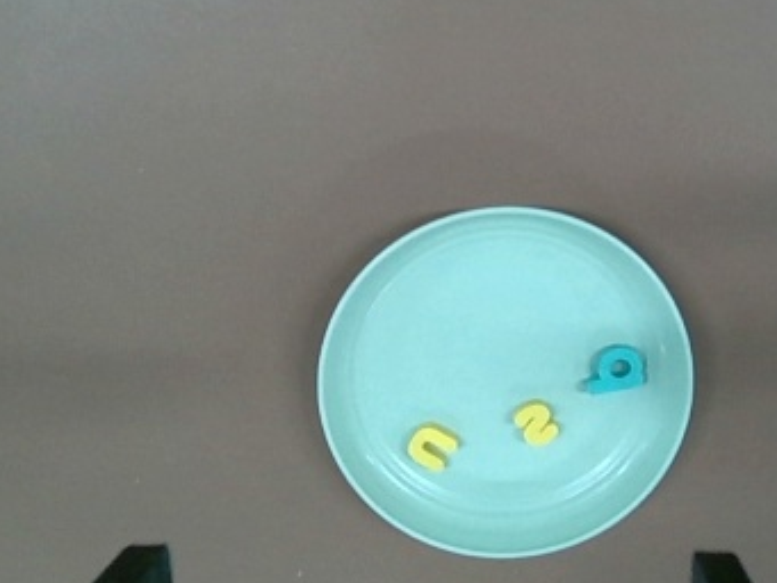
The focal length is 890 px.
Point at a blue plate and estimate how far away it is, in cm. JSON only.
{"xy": [484, 315], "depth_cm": 47.7}
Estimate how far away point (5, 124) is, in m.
0.45
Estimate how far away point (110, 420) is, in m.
0.49
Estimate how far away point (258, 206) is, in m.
0.47
